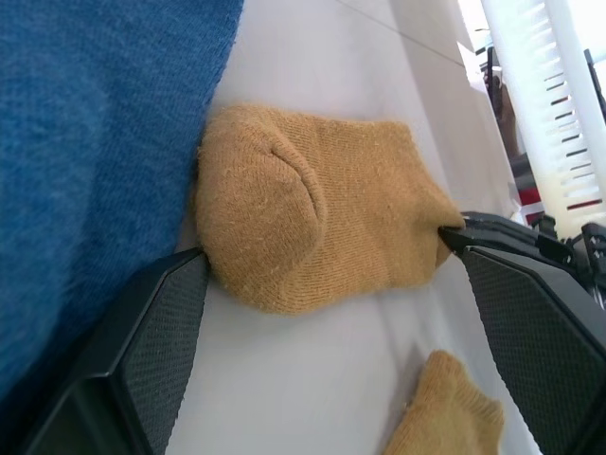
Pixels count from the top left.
How much is the distance from the spot at pixel (118,378) to the spot at pixel (457,394), in cm? Number only.
17.7
What's the depth to the spot at pixel (457,394), in cm? Number only.
18.5
What's the depth of the spot at pixel (111,284) in this frame, in cm? Number only.
7.5
Depth of the spot at pixel (118,378) from the viewer, in cm? Number only.
5.6
Compute the depth of the spot at pixel (190,60) in camera coordinates. (in cm) Number only.
9.9
